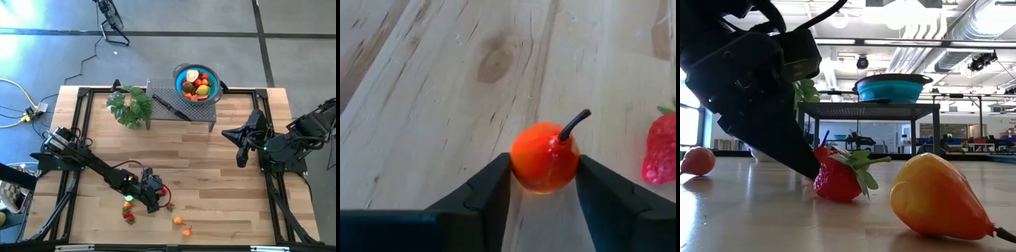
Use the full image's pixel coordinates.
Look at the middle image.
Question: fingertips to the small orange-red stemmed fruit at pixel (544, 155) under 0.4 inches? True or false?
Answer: false

